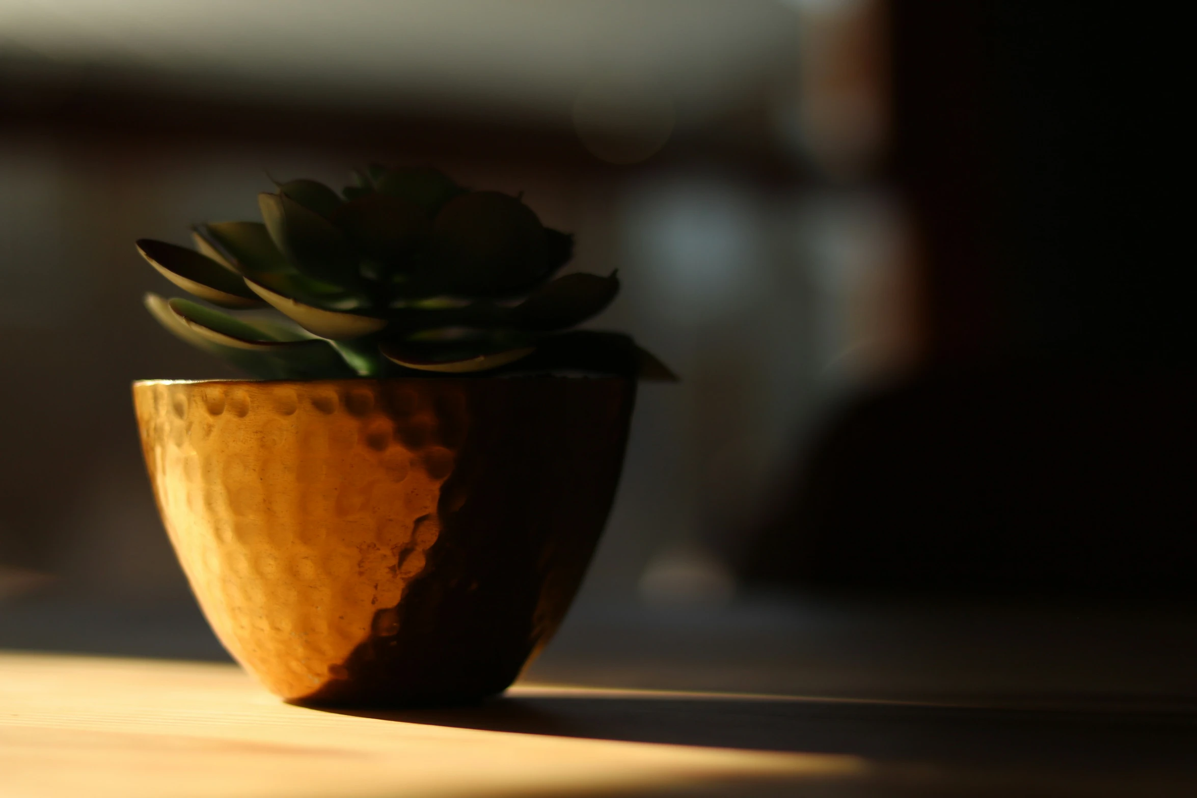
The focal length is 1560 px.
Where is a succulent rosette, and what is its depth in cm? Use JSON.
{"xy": [389, 287], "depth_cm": 30.1}
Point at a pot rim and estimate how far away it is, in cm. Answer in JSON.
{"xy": [359, 381], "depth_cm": 28.3}
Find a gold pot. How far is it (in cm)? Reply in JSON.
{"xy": [384, 524], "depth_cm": 28.5}
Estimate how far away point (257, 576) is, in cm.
29.1
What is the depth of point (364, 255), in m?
0.293
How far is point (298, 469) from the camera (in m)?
0.284
